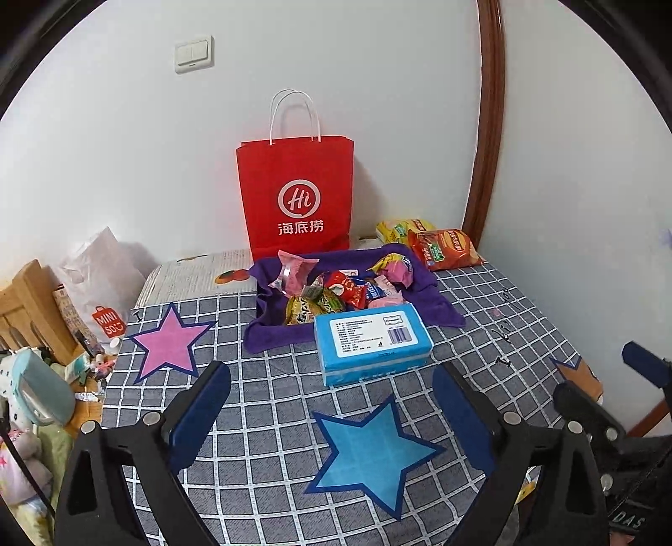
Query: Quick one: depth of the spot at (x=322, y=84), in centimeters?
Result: I'd estimate 44.6 cm.
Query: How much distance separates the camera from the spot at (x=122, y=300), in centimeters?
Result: 47.5 cm.
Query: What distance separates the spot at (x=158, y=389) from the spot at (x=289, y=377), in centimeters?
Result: About 21.2 cm.
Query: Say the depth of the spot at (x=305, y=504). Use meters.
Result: It's 0.211 m away.
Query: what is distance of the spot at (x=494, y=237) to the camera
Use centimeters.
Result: It's about 71.4 cm away.
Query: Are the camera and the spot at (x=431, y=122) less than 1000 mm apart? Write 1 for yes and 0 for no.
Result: 1
